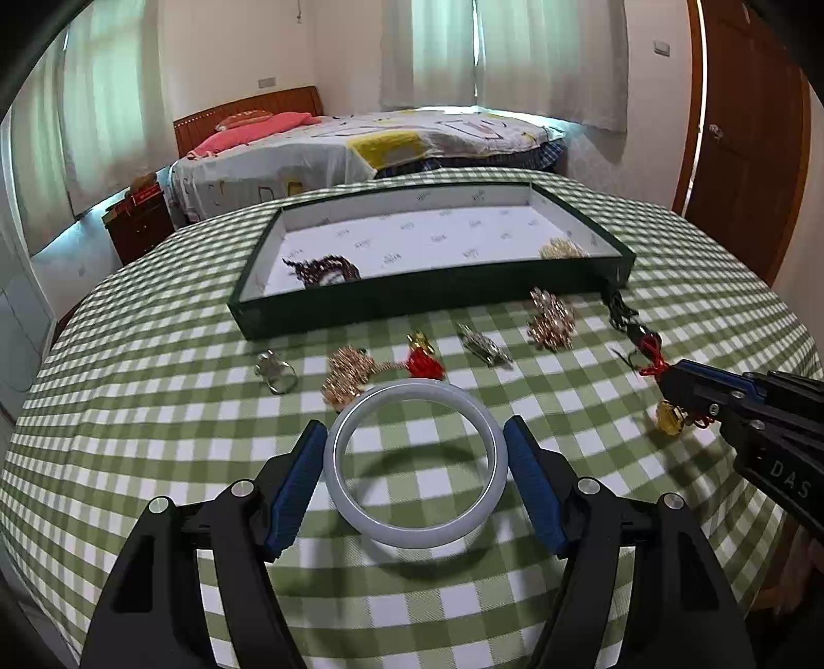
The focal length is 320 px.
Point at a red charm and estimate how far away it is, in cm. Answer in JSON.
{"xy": [422, 365], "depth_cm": 17.9}
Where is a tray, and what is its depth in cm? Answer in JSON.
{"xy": [433, 247], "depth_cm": 29.9}
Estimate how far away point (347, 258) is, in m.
0.29
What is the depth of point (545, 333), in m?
0.20
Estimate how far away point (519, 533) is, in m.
0.12
